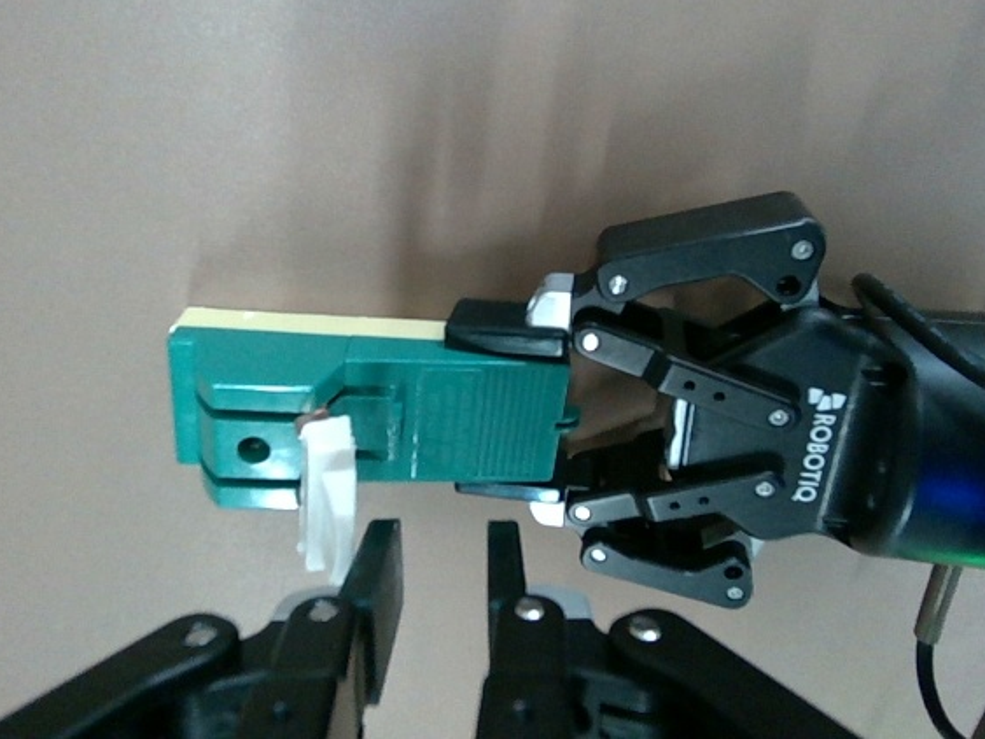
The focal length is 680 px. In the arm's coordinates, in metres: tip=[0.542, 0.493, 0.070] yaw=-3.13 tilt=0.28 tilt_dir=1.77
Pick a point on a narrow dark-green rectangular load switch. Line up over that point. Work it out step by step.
Narrow dark-green rectangular load switch: at (438, 414)
Going straight down, the gripper lands at: (441, 454)
Offset right in the image ≈ 0.000 m
Offset up in the image ≈ 0.014 m
Image right, in the arm's axes = (cos(yaw), sin(yaw)) = (cos(-3.13), sin(-3.13)) = (-1.000, -0.012)
Image up, in the arm's axes = (-sin(yaw), cos(yaw)) = (0.012, -1.000)
Move = offset right · image right + offset up · image up = 0.000 · (-1.000, -0.012) + 0.014 · (0.012, -1.000) = (0.000, -0.014) m
Goal = tip + move = (0.542, 0.493) + (0.000, -0.014) = (0.542, 0.479) m
Length of the move = √(0.000² + (-0.014)²) = 0.014 m
Lined up to begin with (within 0.02 m)? 0.014 < 0.02, so yes
